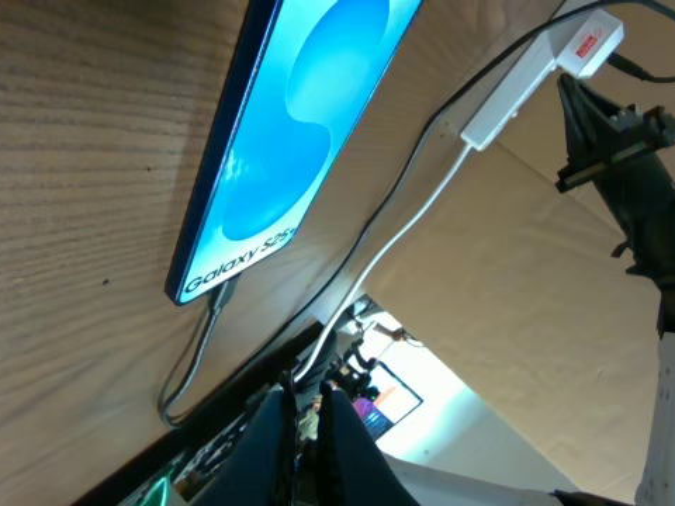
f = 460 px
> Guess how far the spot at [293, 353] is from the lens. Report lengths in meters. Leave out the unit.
0.594
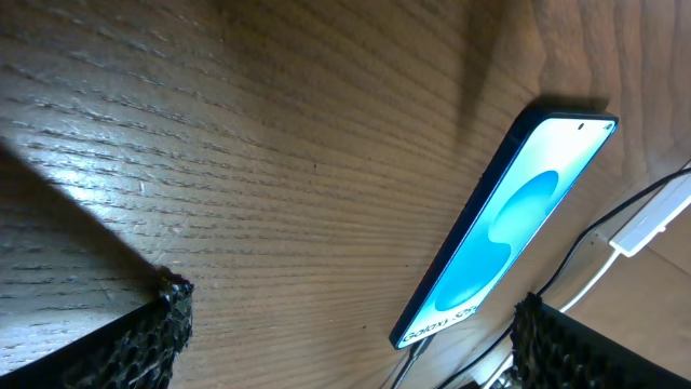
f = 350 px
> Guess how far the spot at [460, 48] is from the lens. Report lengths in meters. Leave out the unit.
0.093
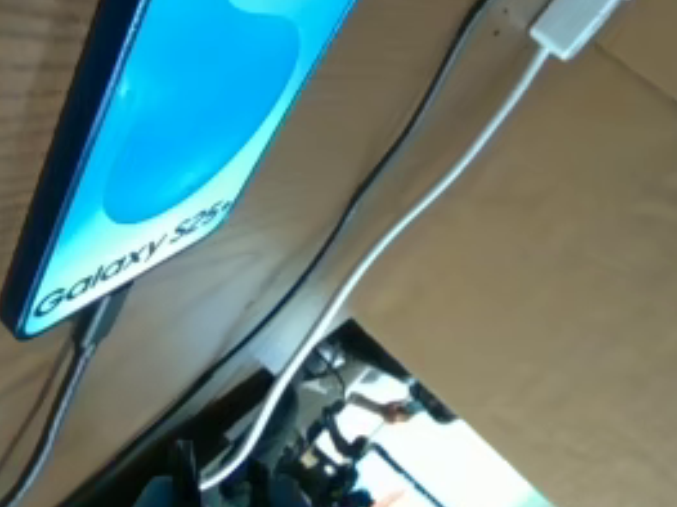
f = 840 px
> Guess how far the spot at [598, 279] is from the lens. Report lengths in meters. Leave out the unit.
0.929
